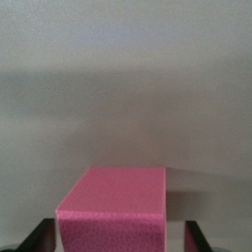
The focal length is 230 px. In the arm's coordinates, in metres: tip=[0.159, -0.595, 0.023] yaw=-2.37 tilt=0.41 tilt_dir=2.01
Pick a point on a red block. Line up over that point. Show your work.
Red block: at (115, 235)
Spot straight below the gripper: (120, 232)
Offset right in the image ≈ 0.004 m
Offset up in the image ≈ 0.031 m
Image right, in the arm's axes = (cos(yaw), sin(yaw)) = (cos(-2.37), sin(-2.37)) = (-0.717, -0.697)
Image up, in the arm's axes = (-sin(yaw), cos(yaw)) = (0.697, -0.717)
Move = offset right × image right + offset up × image up = 0.004 × (-0.717, -0.697) + 0.031 × (0.697, -0.717) = (0.019, -0.025) m
New position = tip + move = (0.159, -0.595) + (0.019, -0.025) = (0.178, -0.620) m
Length of the move = √(0.019² + (-0.025)²) = 0.031 m
Lined up to begin with (within 0.02 m)? 0.031 ≥ 0.02, so no
